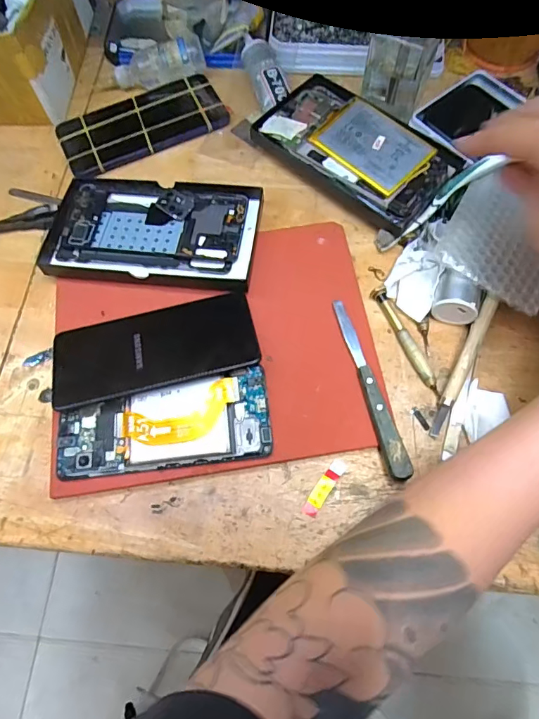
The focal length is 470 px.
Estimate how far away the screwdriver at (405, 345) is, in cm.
36.5
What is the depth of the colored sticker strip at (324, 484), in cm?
32.9
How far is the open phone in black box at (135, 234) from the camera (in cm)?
40.3
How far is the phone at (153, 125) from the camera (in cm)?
45.7
